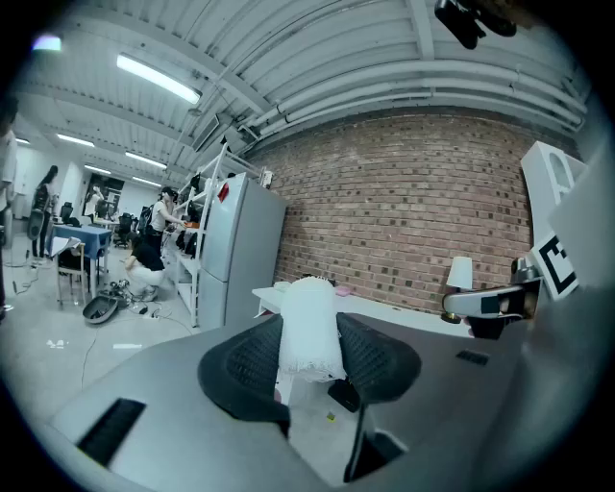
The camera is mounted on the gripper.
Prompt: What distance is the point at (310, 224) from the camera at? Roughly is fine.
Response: About 140cm.

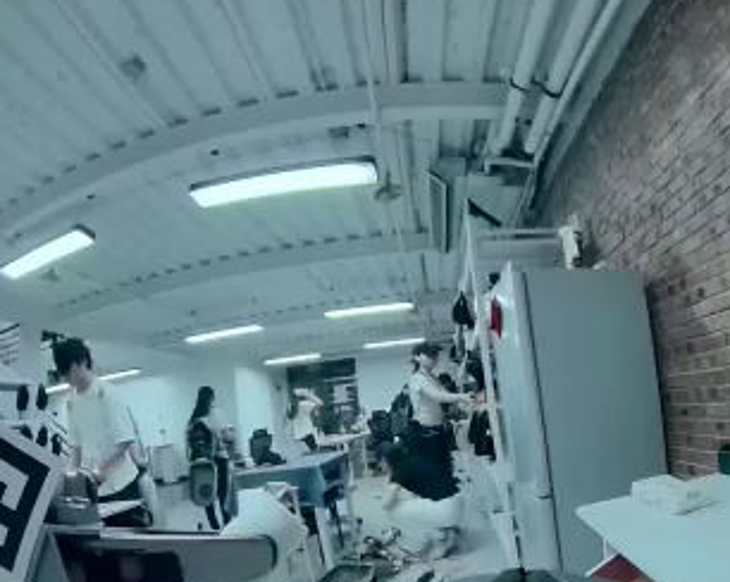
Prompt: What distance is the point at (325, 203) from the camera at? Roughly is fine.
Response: About 361cm.

